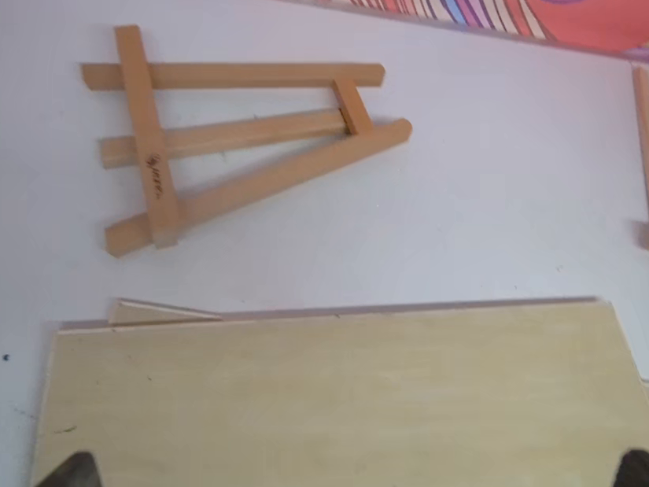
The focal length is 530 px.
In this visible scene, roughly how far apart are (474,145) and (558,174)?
0.097 m

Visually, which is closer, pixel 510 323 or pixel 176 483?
pixel 176 483

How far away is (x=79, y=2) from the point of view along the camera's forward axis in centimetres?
51.9

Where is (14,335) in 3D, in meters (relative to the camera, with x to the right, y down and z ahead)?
(-0.206, 0.055, 0.376)

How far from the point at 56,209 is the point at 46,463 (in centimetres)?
17.1

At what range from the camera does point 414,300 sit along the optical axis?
17.67 inches

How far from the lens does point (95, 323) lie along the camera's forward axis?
15.38 inches

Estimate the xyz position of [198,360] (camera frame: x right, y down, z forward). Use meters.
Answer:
(-0.084, 0.073, 0.378)

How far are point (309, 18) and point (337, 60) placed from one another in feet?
0.209

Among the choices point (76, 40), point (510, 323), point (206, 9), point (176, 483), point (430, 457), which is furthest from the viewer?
point (206, 9)

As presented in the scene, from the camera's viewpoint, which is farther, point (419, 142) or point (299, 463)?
point (419, 142)

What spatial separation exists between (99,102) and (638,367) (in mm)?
524

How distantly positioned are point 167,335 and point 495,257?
289mm

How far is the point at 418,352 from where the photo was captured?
41.1 cm

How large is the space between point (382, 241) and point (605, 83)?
15.84 inches

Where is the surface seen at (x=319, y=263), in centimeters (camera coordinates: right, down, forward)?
(-0.2, 1.3, 44.5)

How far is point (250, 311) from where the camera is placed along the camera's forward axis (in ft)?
1.367

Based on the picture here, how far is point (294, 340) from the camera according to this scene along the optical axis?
1.301 feet

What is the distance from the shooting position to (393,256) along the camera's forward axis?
463mm

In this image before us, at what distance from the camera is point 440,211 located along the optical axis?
496mm

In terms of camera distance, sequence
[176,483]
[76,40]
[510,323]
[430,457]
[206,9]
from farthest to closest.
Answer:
[206,9] → [76,40] → [510,323] → [430,457] → [176,483]

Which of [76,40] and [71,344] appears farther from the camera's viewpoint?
[76,40]

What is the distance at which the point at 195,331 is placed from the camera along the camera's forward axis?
0.387 meters
